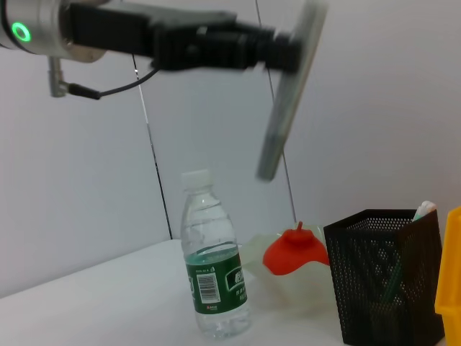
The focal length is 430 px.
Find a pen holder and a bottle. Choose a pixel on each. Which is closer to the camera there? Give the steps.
Pen holder: pixel (385, 256), depth ≈ 35.1 cm
Bottle: pixel (210, 248), depth ≈ 45.6 cm
Compare the depths: 35.1 < 45.6
Answer: pen holder
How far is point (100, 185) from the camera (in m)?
0.93
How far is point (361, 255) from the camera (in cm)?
36.6
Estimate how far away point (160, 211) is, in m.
1.01
